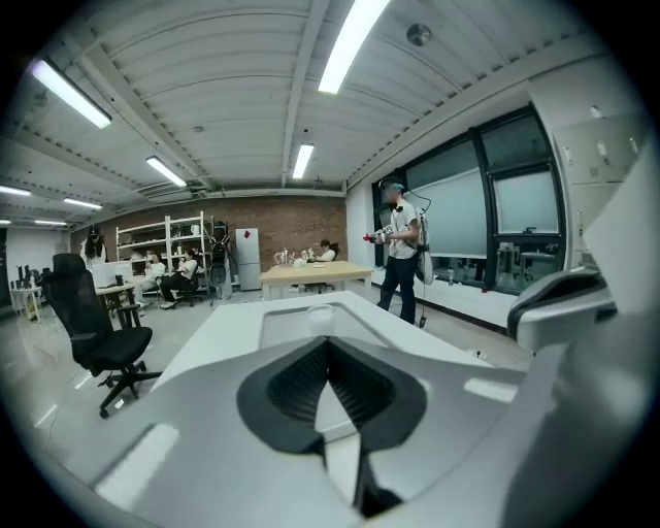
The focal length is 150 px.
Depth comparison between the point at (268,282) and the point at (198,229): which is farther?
the point at (198,229)

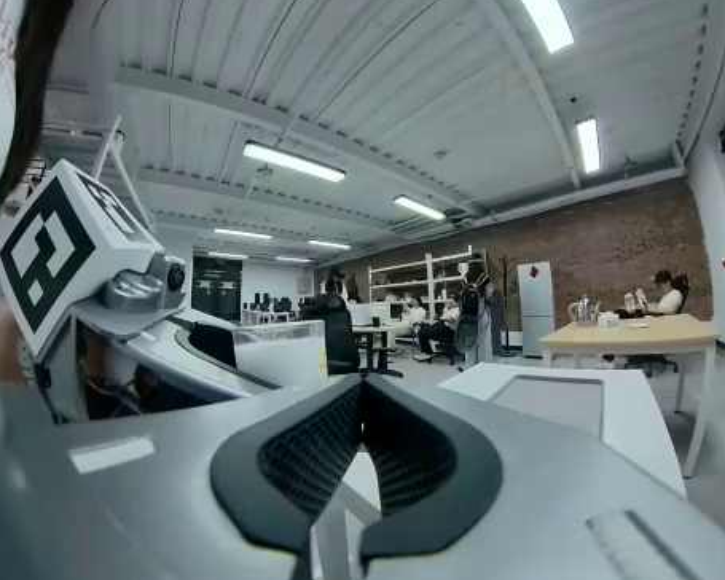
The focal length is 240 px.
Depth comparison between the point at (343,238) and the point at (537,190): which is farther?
the point at (343,238)

